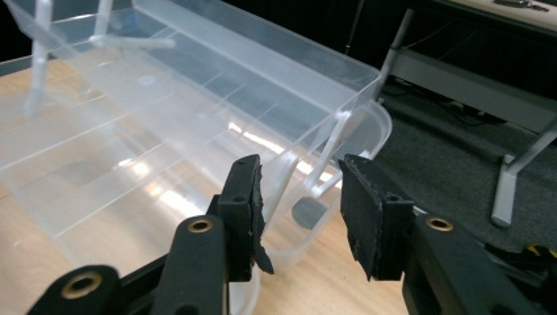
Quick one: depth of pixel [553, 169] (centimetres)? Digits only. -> 147.7
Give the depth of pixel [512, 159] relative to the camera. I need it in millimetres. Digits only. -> 1439
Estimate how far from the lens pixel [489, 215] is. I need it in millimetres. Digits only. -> 1242
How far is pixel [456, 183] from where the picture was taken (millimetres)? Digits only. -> 1354
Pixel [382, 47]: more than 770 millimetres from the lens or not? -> yes
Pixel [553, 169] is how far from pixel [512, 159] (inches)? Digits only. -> 9.8
